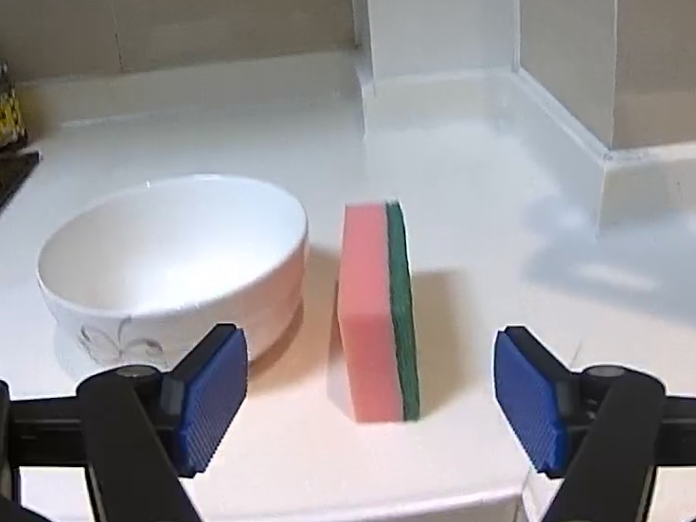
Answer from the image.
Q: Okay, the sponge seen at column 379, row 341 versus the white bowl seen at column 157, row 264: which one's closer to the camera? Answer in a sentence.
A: Between the white bowl seen at column 157, row 264 and the sponge seen at column 379, row 341, the nearer to the camera turns out to be the sponge.
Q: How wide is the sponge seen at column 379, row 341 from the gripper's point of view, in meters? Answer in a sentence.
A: A grasp on the sponge seen at column 379, row 341 requires a jaw opening of about 0.033 m.
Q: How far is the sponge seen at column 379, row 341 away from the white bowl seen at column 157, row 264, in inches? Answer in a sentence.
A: The straight-line distance between the sponge seen at column 379, row 341 and the white bowl seen at column 157, row 264 is 7.6 in.
